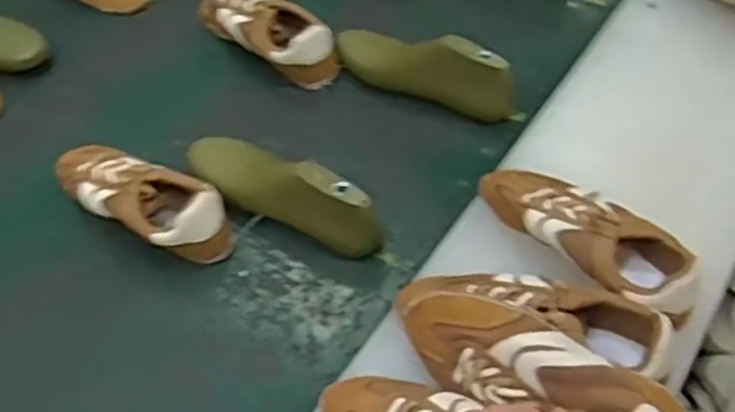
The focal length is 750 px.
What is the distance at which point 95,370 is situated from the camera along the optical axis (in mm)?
699

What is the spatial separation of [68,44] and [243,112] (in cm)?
28.7

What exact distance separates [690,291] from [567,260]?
0.102m

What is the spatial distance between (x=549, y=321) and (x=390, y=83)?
0.379 metres

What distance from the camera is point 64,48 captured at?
99.9 cm

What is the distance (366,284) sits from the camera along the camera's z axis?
751 mm

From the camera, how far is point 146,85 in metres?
0.949

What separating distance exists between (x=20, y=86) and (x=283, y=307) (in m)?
0.489

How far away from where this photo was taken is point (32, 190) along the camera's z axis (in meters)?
0.848

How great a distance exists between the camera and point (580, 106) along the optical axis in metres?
0.823

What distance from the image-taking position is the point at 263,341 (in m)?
0.716

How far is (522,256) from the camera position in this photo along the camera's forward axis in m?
0.687

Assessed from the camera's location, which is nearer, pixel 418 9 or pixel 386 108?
pixel 386 108

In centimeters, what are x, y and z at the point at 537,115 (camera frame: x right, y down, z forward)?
(19.9, -10.6, 88.2)

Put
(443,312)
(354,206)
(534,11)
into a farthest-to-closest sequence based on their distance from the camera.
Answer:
(534,11) > (354,206) > (443,312)

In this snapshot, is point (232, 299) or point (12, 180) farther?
point (12, 180)

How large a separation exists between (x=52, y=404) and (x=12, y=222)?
0.240 meters

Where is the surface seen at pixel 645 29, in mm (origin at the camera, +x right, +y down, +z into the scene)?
(347, -220, 937)

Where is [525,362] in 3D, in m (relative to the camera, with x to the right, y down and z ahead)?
(0.120, 0.119, 0.568)

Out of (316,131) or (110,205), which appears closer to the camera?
(110,205)

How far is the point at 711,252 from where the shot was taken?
0.739 m

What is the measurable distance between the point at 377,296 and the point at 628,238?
0.240 meters

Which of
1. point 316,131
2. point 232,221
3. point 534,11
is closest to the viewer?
point 232,221
